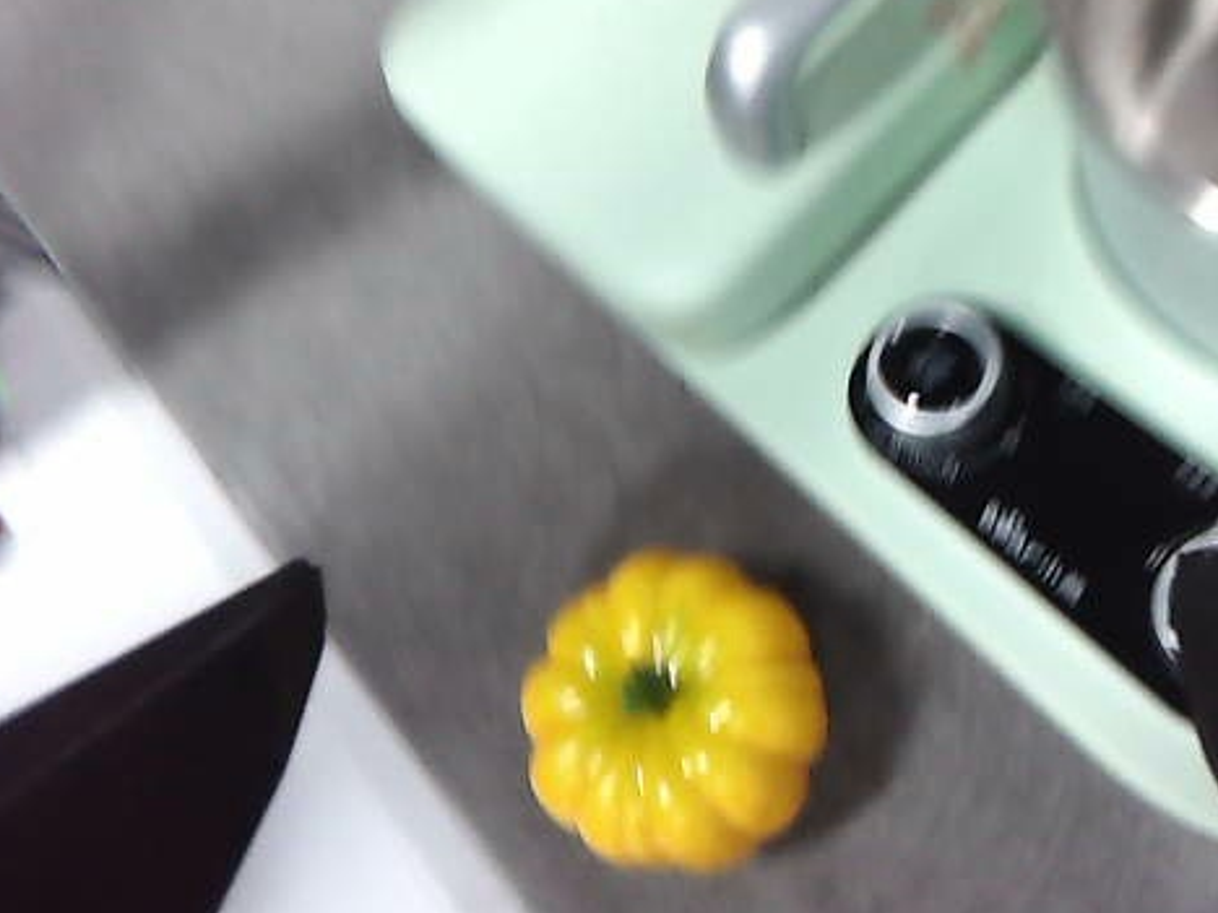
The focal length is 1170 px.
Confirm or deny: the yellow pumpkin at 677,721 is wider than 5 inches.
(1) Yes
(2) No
2
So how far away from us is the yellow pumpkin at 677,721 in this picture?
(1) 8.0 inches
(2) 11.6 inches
2
